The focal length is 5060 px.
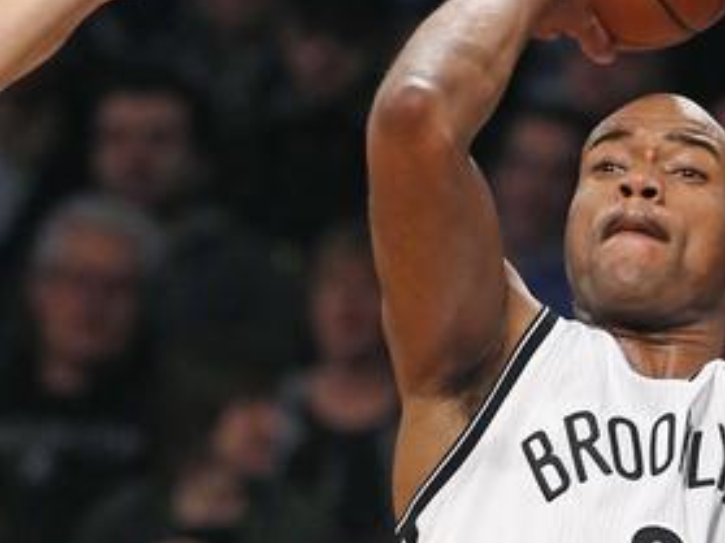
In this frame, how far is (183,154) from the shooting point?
16.1 metres

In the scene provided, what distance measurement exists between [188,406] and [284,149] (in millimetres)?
2063

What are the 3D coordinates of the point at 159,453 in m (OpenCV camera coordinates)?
(-0.59, 0.53, 14.66)

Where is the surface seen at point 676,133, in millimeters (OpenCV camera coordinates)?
(497, -218, 8001)

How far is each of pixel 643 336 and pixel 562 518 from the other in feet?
1.87

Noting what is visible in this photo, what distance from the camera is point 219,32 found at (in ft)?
57.6

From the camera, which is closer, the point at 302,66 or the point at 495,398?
the point at 495,398

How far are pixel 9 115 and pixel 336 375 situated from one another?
2.78 meters

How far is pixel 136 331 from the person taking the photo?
49.6ft

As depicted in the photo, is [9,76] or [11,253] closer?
[9,76]

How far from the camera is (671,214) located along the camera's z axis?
7.87 m

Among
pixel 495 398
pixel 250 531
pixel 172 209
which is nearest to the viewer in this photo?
pixel 495 398

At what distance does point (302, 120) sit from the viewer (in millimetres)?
16370

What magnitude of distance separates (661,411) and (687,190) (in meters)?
0.43

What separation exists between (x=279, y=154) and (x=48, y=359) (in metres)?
1.54

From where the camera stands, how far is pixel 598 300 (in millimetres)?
7907

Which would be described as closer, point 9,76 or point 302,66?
point 9,76

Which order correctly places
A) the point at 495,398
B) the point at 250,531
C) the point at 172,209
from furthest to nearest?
1. the point at 172,209
2. the point at 250,531
3. the point at 495,398

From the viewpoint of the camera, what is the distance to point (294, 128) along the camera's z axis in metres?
16.4

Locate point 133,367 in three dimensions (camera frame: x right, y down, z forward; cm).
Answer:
(-68, 29, 1509)

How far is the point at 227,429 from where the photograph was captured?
14.1 m

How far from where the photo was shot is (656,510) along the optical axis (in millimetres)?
7474

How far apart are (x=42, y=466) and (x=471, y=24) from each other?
283 inches
